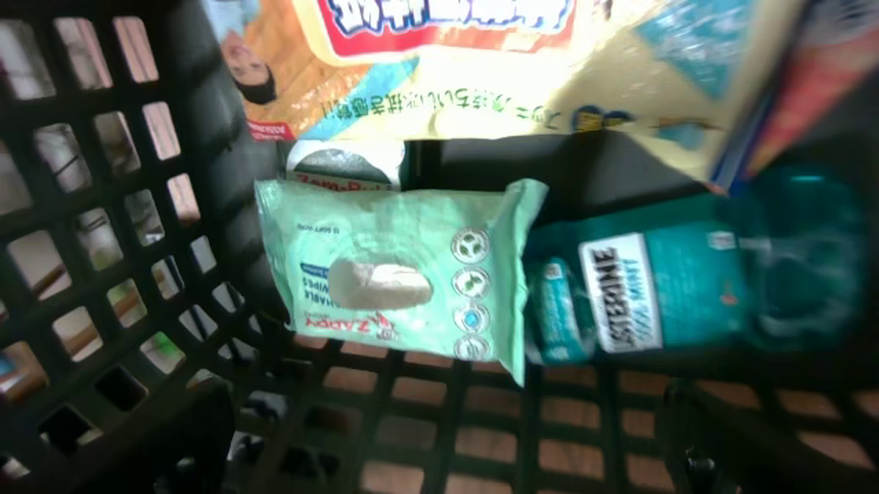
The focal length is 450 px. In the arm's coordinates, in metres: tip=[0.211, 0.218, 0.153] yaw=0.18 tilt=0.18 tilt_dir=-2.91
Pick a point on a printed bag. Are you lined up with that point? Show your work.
Printed bag: pixel (467, 56)
Going straight down, the gripper lands at: (479, 241)
Gap right in the image ≈ -0.008 m
Gap up in the image ≈ 0.063 m
Image right, in the arm's axes = (cos(yaw), sin(yaw)) = (cos(0.18), sin(0.18)) = (0.984, 0.179)
Image up, in the arm's axes = (-sin(yaw), cos(yaw)) = (-0.179, 0.984)
Move = gap right × image right + gap up × image up = -0.008 × (0.984, 0.179) + 0.063 × (-0.179, 0.984) = (-0.019, 0.061) m
Target = tip + move = (0.211, 0.218) + (-0.019, 0.061) = (0.192, 0.279) m
Length of the move = √((-0.019)² + 0.061²) = 0.064 m
Lined up (within 0.02 m)? 0.064 ≥ 0.02, so no
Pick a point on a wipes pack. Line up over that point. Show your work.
Wipes pack: pixel (400, 280)
Going straight down, the gripper lands at: (479, 241)
Gap right in the image ≈ -0.030 m
Gap up in the image ≈ -0.019 m
Image right, in the arm's axes = (cos(yaw), sin(yaw)) = (cos(0.18), sin(0.18)) = (0.984, 0.179)
Image up, in the arm's axes = (-sin(yaw), cos(yaw)) = (-0.179, 0.984)
Move = gap right × image right + gap up × image up = -0.030 × (0.984, 0.179) + (-0.019) × (-0.179, 0.984) = (-0.026, -0.024) m
Target = tip + move = (0.211, 0.218) + (-0.026, -0.024) = (0.185, 0.194) m
Length of the move = √((-0.026)² + (-0.024)²) = 0.035 m
Lined up already (within 0.02 m)? 0.035 ≥ 0.02, so no
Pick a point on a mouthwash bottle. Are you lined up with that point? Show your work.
Mouthwash bottle: pixel (659, 290)
Going straight down, the gripper lands at: (479, 241)
Gap right in the image ≈ 0.073 m
Gap up in the image ≈ -0.023 m
Image right, in the arm's axes = (cos(yaw), sin(yaw)) = (cos(0.18), sin(0.18)) = (0.984, 0.179)
Image up, in the arm's axes = (-sin(yaw), cos(yaw)) = (-0.179, 0.984)
Move = gap right × image right + gap up × image up = 0.073 × (0.984, 0.179) + (-0.023) × (-0.179, 0.984) = (0.076, -0.010) m
Target = tip + move = (0.211, 0.218) + (0.076, -0.010) = (0.287, 0.208) m
Length of the move = √(0.076² + (-0.010)²) = 0.077 m
Lined up (within 0.02 m)? 0.077 ≥ 0.02, so no
